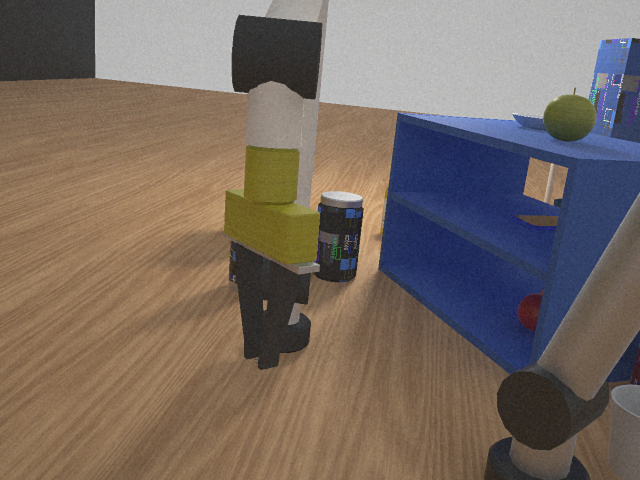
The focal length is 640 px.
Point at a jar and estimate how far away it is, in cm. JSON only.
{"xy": [339, 235], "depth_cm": 111.4}
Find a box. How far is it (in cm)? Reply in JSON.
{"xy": [617, 89], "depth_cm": 129.8}
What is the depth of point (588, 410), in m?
0.56
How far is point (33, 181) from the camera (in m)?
1.68
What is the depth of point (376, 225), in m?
1.57
